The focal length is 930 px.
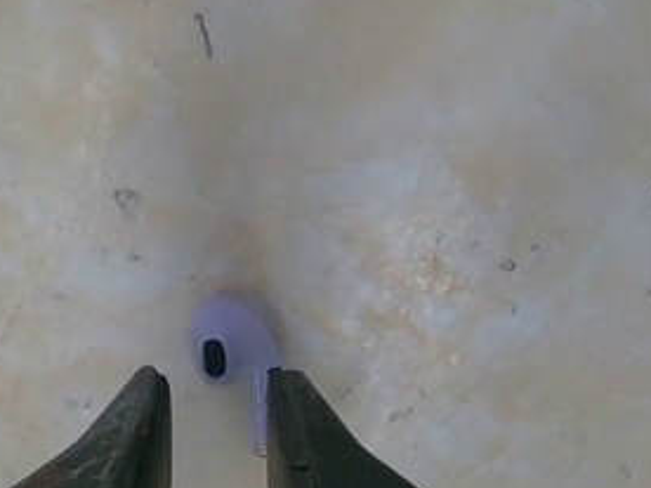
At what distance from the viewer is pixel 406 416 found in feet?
0.566

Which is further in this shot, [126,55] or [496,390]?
[496,390]

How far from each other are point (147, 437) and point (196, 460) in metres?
0.054

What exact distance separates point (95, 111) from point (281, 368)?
0.184 feet

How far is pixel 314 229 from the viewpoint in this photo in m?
0.163

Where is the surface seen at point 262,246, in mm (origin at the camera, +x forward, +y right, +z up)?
(162, -11, 0)

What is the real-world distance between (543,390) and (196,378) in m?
0.064

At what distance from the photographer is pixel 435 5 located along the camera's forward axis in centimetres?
15.6

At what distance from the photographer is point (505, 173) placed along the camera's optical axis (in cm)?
16.4

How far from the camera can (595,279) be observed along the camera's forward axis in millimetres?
170

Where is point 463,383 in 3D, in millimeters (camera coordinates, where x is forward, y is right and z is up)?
(172, 25, -26)

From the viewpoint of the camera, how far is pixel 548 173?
0.540 feet

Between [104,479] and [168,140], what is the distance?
75 millimetres

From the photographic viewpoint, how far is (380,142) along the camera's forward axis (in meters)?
0.160

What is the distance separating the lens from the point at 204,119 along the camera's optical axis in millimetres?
156

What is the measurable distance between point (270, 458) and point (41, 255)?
0.175 ft

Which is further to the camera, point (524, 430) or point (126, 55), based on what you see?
point (524, 430)

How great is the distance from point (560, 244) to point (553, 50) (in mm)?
34

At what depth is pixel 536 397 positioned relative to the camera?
17.4 cm

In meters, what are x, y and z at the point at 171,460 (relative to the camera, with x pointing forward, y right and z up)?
(0.158, -0.027, -0.037)
